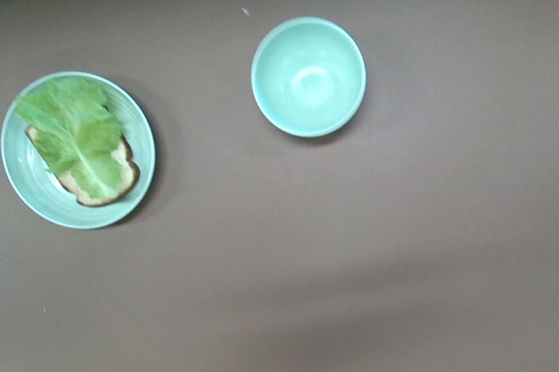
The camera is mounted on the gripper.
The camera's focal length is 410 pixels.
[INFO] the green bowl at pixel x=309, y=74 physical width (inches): 5.5
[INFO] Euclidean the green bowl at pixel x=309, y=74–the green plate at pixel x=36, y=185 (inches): 15.4
